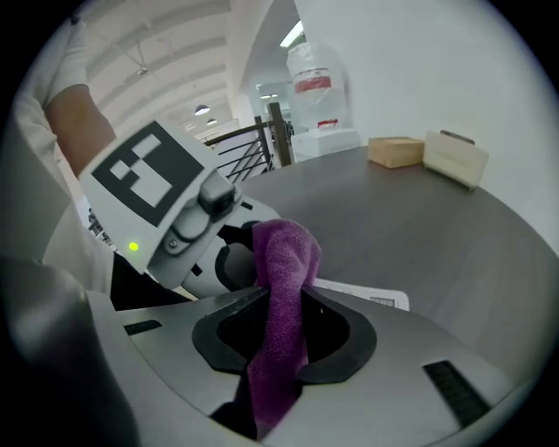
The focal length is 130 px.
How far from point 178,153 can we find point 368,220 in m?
0.256

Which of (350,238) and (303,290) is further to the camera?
(350,238)

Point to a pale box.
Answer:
[453,155]

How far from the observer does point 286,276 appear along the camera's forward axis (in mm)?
99

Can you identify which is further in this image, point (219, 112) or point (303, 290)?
point (219, 112)

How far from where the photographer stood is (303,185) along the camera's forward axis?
352 millimetres

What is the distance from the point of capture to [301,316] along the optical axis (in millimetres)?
89

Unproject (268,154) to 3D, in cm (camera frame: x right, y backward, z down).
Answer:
(-29.9, -241.2, -133.3)

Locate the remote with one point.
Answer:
(371, 299)

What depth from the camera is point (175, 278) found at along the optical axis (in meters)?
0.078

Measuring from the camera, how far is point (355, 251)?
0.167 m

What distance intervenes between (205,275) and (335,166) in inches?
18.49

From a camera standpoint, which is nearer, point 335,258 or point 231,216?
point 231,216

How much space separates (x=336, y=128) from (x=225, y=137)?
159.9 cm

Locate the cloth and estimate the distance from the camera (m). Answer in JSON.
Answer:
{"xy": [282, 297], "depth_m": 0.091}

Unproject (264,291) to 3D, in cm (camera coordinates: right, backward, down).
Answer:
(-1.5, -9.4, 5.3)

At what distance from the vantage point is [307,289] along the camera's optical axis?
95mm

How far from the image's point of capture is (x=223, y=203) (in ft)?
0.312

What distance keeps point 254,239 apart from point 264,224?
0.66 inches

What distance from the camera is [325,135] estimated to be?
52.9 centimetres
